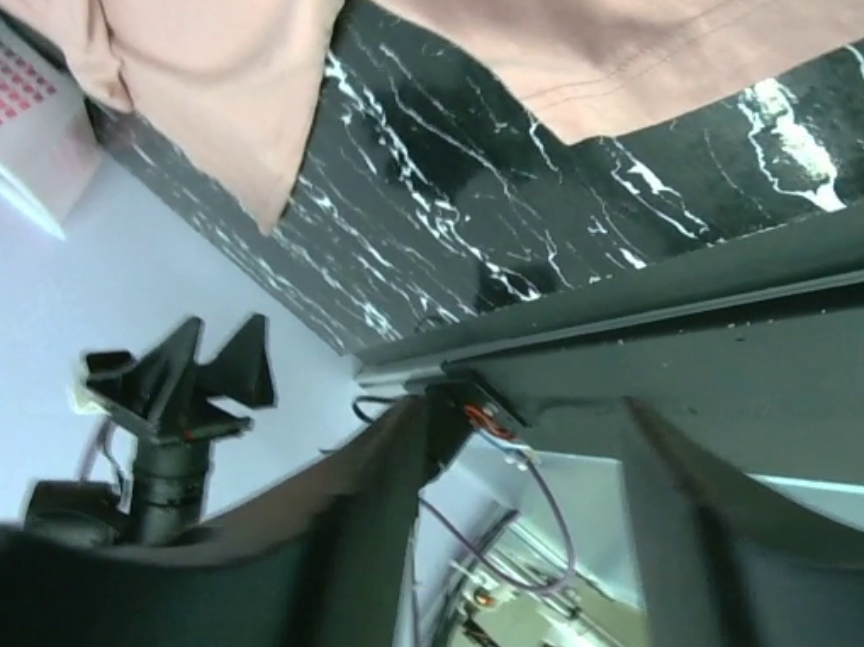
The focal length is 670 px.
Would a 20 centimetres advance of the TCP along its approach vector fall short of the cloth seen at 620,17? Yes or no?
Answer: no
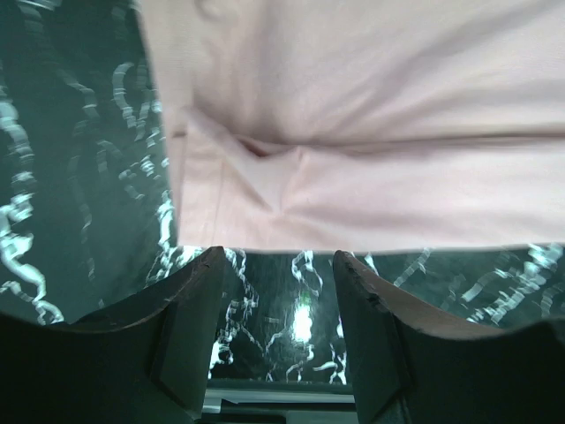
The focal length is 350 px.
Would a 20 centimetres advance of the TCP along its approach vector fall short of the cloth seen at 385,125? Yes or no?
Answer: no
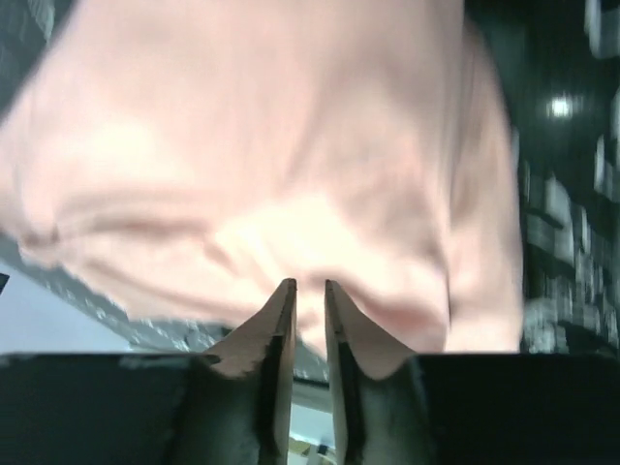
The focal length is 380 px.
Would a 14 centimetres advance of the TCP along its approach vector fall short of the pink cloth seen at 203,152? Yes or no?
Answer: no
